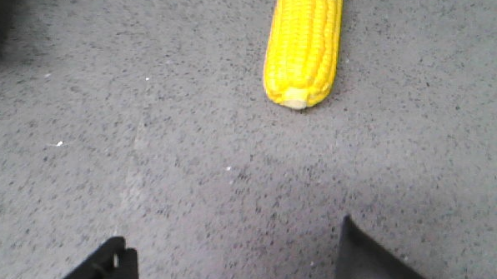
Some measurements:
The gap between the jaw tips and the bright yellow corn cob @ [301, 57] is about 192 mm.
